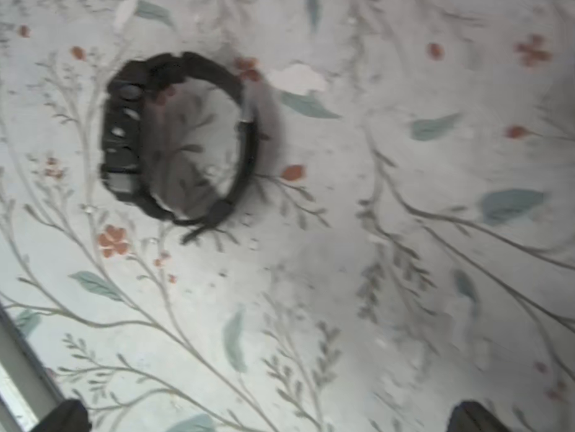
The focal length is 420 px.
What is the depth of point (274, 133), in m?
0.205
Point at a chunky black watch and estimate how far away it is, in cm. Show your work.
Pixel: (145, 77)
Opposite edges: (107, 90), (246, 184)
Size in the image = sqrt((246 - 107)^2 + (184 - 90)^2) = 168 px
Physical size ≈ 6.7 cm
Depth = focal length * physical size / size in the image = 420 * 6.7 / 168 = 16.8 cm
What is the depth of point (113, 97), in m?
0.165
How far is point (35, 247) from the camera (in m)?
0.219
